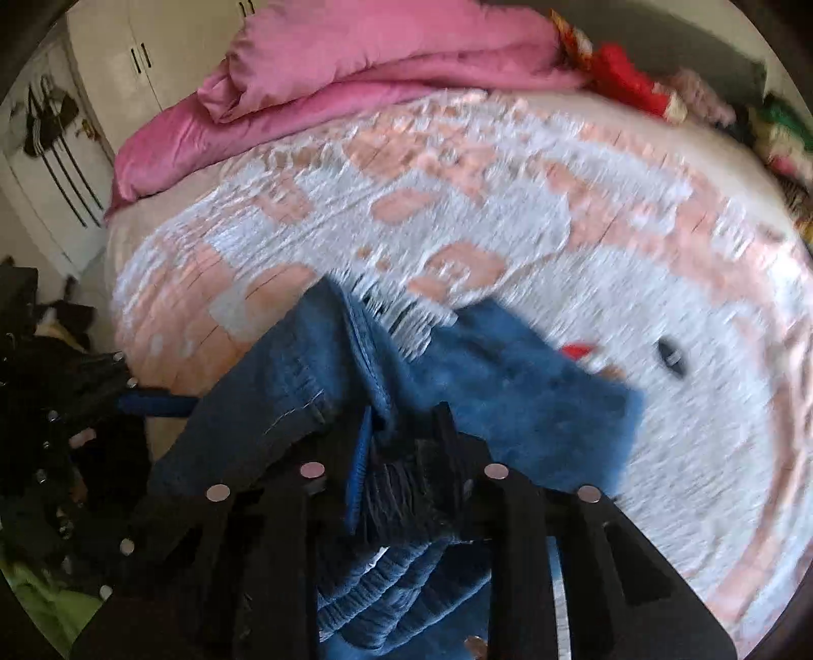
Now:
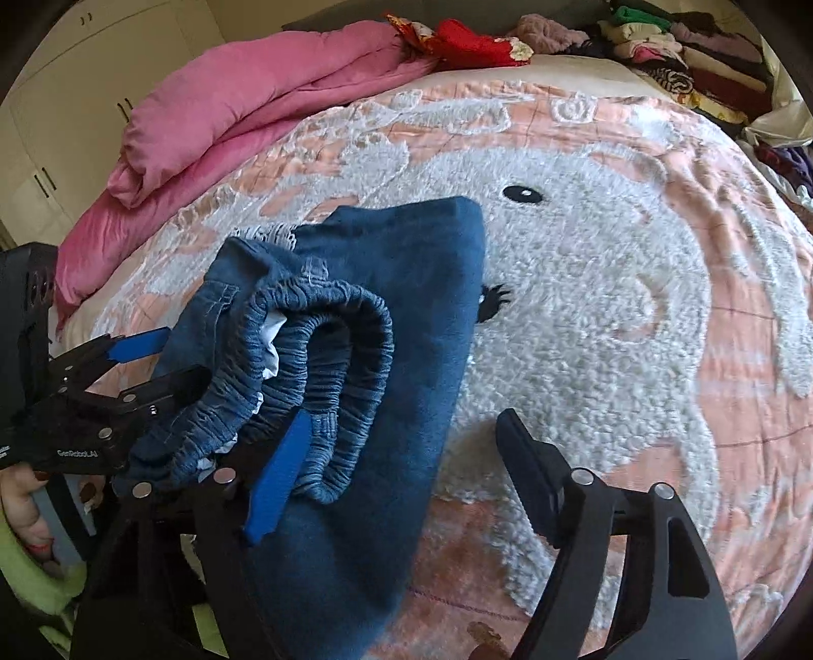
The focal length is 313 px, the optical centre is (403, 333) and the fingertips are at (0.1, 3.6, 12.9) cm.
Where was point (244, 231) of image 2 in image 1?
[354, 276]
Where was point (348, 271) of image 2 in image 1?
[485, 430]
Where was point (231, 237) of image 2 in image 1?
[334, 280]
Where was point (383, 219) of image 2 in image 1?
[548, 373]
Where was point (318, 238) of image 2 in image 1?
[459, 351]
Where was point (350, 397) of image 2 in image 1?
[443, 589]
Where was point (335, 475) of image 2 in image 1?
[400, 636]
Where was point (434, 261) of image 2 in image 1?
[585, 472]
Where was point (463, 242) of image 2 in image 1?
[615, 456]
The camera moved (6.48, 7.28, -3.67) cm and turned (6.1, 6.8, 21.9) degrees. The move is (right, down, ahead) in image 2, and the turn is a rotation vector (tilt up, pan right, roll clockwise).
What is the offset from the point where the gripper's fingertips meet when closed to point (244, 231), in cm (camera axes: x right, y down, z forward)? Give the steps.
Match in image 1: (354, 276)
Lens distortion: too large to triangulate
Depth by eye ≈ 18.8 cm
Right of the camera ≈ -11.0 cm
Down from the camera ≈ -7.1 cm
From the fingertips = (right, down, depth) − fingertips = (-11.0, -7.1, 18.8) − (0.1, 3.6, 12.9) = (-11.1, -10.7, 5.9) cm
Between the fingers? no
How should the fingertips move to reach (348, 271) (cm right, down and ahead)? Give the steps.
Match in image 1: (485, 430)
Lens distortion: small
Without the rotation = (485, 430) rotated by (-6.1, -6.8, -21.9) degrees = (486, 432)
Parallax in y = 432 − 271 = 161 px
Pixels from centre = 432 − 333 = 99 px
Depth = (focal length × move down − pixels from centre × move ahead) ÷ parallax = (313 × 7.28 − 99 × (-3.67)) ÷ 161 = (2278.64 − (-363.33)) ÷ 161 = 2641.97 ÷ 161 = 16.4 cm
Right of the camera = (x − centre x) × depth ÷ focal length = (348 − 403) × 16.4 ÷ 313 = -2.9 cm
Down from the camera = (y − centre y) × depth ÷ focal length = (271 − 333) × 16.4 ÷ 313 = -3.2 cm
From the fingertips = (right, down, depth) − fingertips = (-2.9, -3.2, 16.4) − (0.1, 3.6, 12.9) = (-3.0, -6.8, 3.5) cm
Between the fingers? no
